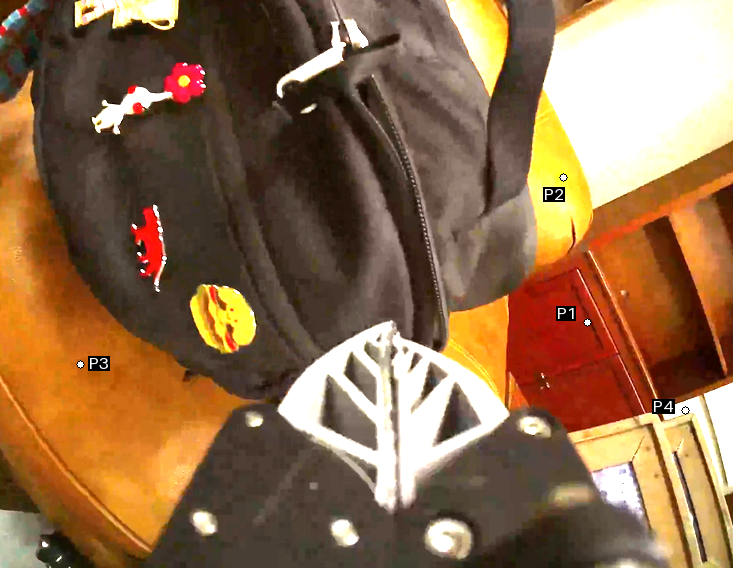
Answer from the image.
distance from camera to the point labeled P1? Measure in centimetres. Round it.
148 cm

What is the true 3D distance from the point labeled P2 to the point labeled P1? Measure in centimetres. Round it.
93 cm

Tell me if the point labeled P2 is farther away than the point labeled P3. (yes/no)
yes

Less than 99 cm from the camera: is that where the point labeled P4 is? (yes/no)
no

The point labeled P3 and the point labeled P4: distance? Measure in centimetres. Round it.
256 cm

